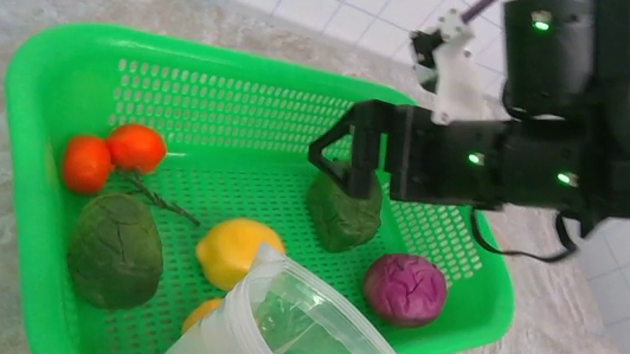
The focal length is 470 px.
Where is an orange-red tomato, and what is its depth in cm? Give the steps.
Position in the image: (136, 146)
Edges: (133, 169), (139, 125)
Size in the image = √((139 − 133)² + (169 − 125)²) = 44 px
Real size ≈ 3.4 cm
Depth = focal length × real size ÷ size in the image = 470 × 3.4 ÷ 44 = 36.3 cm
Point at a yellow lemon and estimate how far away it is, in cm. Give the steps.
Position in the image: (226, 251)
Edges: (204, 270), (267, 226)
Size in the image = √((267 − 204)² + (270 − 226)²) = 77 px
Real size ≈ 5.7 cm
Depth = focal length × real size ÷ size in the image = 470 × 5.7 ÷ 77 = 34.8 cm
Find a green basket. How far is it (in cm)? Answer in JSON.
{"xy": [239, 116], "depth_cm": 39.8}
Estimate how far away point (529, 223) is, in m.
0.710
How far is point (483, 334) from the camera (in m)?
0.382
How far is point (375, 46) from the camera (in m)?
0.715
